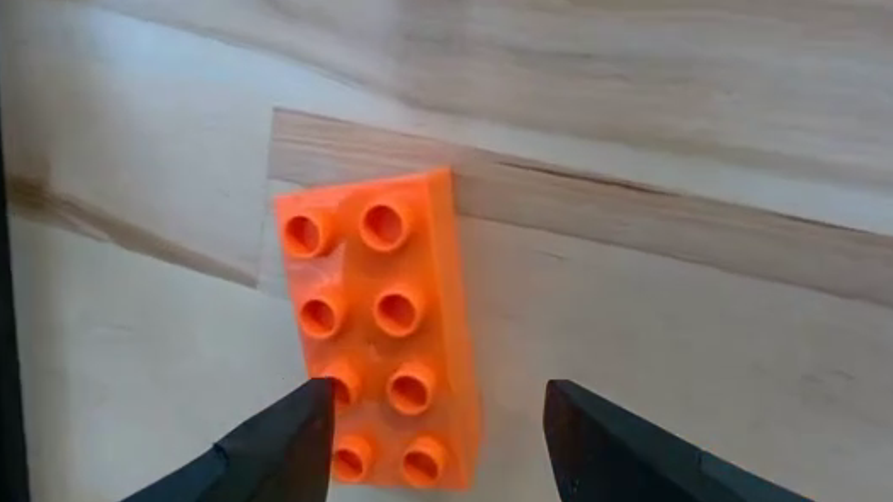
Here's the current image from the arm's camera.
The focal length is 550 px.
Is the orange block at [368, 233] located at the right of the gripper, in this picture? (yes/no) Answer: no
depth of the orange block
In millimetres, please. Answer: around 100 millimeters
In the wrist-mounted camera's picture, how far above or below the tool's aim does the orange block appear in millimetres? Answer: up: 34 millimeters
